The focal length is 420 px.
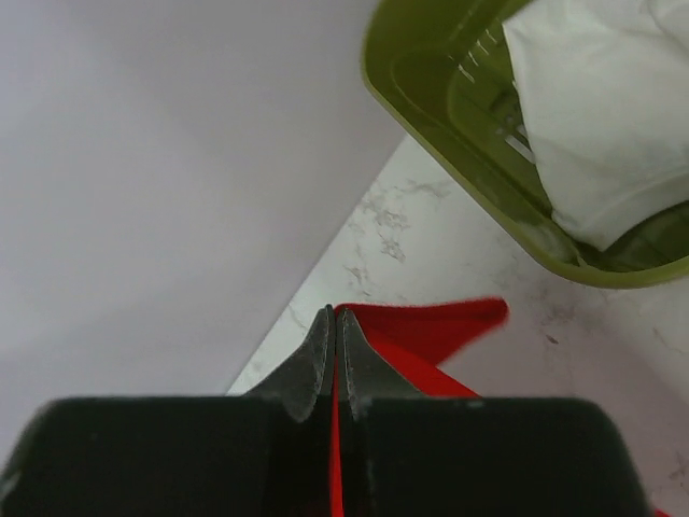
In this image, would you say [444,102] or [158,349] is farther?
[158,349]

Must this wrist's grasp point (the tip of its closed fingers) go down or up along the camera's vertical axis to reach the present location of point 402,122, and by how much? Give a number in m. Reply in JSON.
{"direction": "up", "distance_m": 0.149}

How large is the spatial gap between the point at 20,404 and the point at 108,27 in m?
0.608

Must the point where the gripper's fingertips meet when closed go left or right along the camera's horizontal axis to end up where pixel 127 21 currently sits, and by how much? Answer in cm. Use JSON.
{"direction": "left", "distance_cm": 18.8}

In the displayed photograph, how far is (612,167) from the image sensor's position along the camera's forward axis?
36.6cm

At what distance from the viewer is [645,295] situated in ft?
1.249

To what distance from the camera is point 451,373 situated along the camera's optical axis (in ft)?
1.717

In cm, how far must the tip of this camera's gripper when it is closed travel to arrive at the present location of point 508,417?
11.7

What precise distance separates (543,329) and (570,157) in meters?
0.179

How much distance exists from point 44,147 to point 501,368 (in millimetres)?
534

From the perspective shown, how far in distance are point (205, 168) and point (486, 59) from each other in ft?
1.187

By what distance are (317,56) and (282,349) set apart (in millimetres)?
522

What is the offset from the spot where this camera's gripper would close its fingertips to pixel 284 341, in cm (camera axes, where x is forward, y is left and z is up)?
(64.7, 10.7, -13.5)

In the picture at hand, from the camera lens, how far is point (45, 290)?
530mm

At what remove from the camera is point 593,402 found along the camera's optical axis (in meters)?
0.404

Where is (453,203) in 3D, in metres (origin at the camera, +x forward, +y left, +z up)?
(0.544, -0.144, 0.073)

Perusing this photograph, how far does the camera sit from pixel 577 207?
0.379m

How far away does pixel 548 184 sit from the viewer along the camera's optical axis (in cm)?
39.2

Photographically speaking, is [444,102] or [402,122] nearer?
[402,122]

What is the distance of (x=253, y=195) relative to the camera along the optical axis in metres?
0.573

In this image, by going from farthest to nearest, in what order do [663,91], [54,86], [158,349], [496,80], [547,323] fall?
[158,349], [496,80], [547,323], [54,86], [663,91]

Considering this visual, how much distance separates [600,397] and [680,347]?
83mm

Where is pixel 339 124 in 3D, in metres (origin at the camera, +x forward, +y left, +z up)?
(0.551, 0.004, 0.177)

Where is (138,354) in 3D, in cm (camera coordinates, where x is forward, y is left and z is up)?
(70.5, 34.4, -16.1)

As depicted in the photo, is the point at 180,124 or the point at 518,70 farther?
the point at 180,124

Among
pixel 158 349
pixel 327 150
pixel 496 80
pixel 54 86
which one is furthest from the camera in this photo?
pixel 158 349

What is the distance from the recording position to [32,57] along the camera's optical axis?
0.357m
